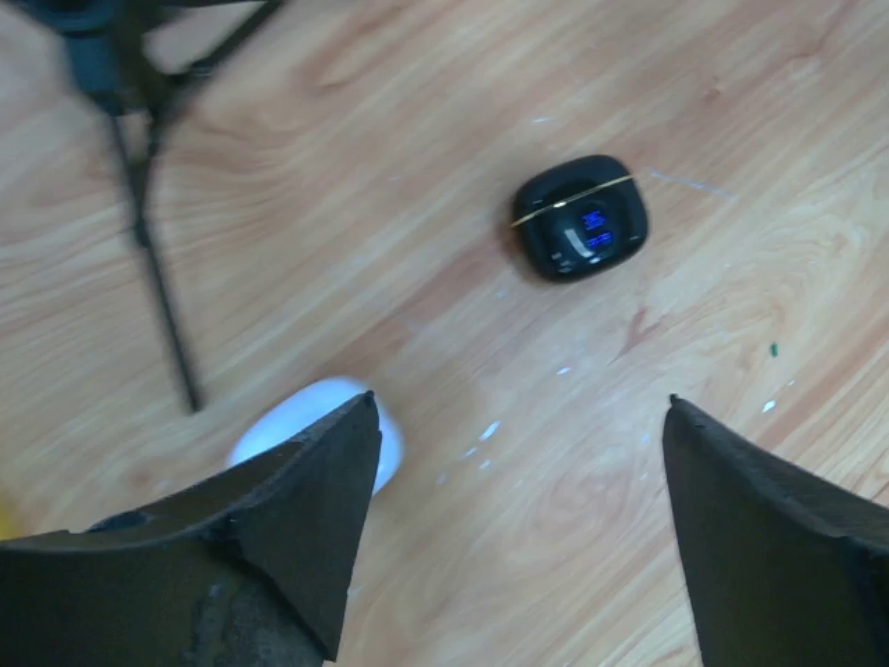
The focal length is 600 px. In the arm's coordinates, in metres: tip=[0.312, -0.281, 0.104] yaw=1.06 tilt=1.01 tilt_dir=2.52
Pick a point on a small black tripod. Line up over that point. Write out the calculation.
Small black tripod: at (125, 93)
Going straight down, the gripper lands at: (481, 405)
Offset right in the picture ≈ -0.106 m
Offset up in the picture ≈ 0.084 m
Picture right, in the arm's axes = (cos(yaw), sin(yaw)) = (cos(1.06), sin(1.06)) = (0.489, 0.872)
Picture up, in the arm's axes = (-sin(yaw), cos(yaw)) = (-0.872, 0.489)
Move = offset right × picture right + offset up × picture up = -0.106 × (0.489, 0.872) + 0.084 × (-0.872, 0.489) = (-0.125, -0.051) m
Target = tip + move = (0.312, -0.281) + (-0.125, -0.051) = (0.187, -0.332) m
Distance to move = √((-0.125)² + (-0.051)²) = 0.135 m
Already lined up (within 0.02 m)? 0.135 ≥ 0.02, so no
